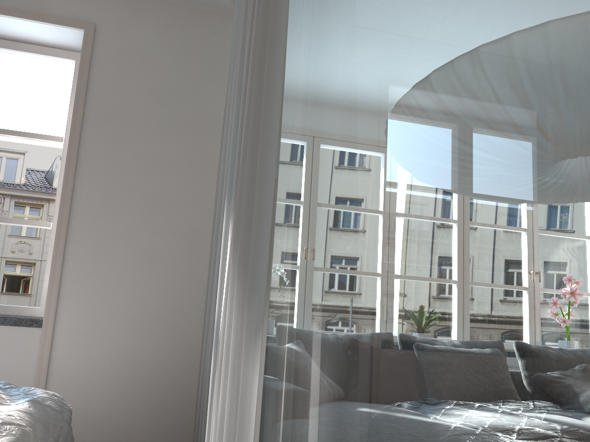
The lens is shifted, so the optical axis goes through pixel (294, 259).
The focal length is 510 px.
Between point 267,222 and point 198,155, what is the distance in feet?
6.42

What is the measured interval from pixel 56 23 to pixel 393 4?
2823 millimetres

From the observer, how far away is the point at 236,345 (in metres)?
1.15

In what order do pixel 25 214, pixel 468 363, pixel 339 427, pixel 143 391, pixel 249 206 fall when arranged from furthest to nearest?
pixel 25 214 → pixel 143 391 → pixel 249 206 → pixel 339 427 → pixel 468 363

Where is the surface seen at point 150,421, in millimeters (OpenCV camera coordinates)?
(-773, 870, 2727)

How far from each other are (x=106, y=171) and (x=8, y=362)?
1134 millimetres

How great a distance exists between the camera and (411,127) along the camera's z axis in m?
0.65

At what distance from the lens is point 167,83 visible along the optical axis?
3.04 metres

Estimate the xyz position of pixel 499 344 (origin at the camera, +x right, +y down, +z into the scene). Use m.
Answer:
(0.17, 0.07, 0.43)

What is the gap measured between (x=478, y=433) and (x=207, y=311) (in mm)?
1995

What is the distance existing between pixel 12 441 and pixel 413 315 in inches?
43.1

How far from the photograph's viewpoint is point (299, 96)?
1.38 metres

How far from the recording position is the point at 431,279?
1.82 ft

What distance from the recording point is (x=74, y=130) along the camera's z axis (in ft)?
9.37

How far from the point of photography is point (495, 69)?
18.7 inches

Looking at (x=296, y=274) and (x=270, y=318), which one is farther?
(x=270, y=318)

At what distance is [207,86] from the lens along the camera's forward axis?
10.1 ft

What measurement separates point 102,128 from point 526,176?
2.88 metres

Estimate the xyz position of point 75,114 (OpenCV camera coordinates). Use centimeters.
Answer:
(-124, -82, 287)

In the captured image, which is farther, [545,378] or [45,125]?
[45,125]

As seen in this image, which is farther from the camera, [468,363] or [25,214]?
[25,214]

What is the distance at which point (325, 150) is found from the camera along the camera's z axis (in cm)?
106

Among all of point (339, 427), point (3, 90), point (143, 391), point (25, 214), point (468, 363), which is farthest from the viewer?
point (25, 214)
